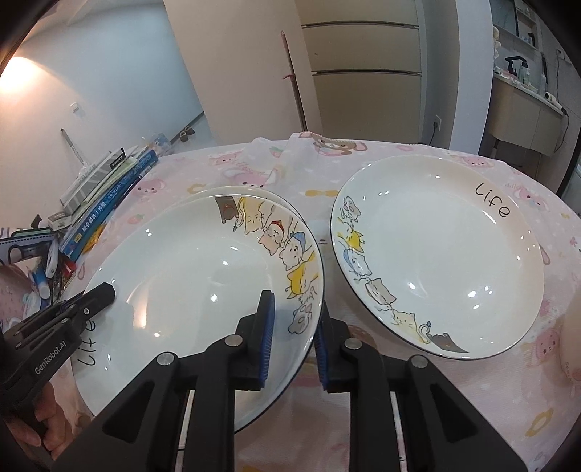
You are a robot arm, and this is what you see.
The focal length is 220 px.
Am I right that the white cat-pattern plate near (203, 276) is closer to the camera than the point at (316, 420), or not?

no

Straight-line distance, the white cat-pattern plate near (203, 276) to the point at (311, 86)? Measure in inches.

49.5 inches

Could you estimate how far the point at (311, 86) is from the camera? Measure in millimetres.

1027 millimetres

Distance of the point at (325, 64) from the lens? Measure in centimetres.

75.0 centimetres

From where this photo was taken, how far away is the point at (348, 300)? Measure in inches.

6.0 inches

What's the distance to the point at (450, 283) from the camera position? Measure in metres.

0.141 metres

